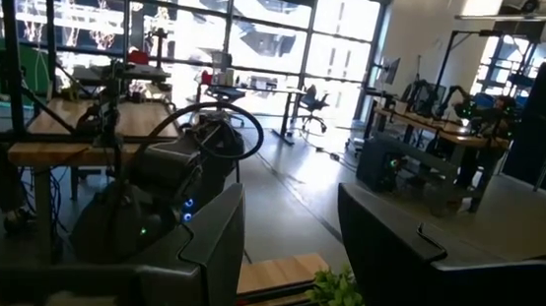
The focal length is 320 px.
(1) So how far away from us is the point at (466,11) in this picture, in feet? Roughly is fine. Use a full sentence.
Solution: The z-distance from the camera to the point at (466,11) is 17 ft.
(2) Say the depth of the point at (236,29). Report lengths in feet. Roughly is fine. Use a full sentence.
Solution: The distance between the camera and the point at (236,29) comes out to 15 ft.
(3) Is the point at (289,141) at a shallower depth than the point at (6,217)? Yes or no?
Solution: no
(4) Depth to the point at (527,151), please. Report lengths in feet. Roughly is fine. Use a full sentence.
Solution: Judging by eye, the point at (527,151) is 15 ft from the camera.
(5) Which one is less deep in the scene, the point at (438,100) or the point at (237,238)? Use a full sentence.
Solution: Looking at the point at (438,100) and the point at (237,238), what sits nearer the lens is the point at (237,238).
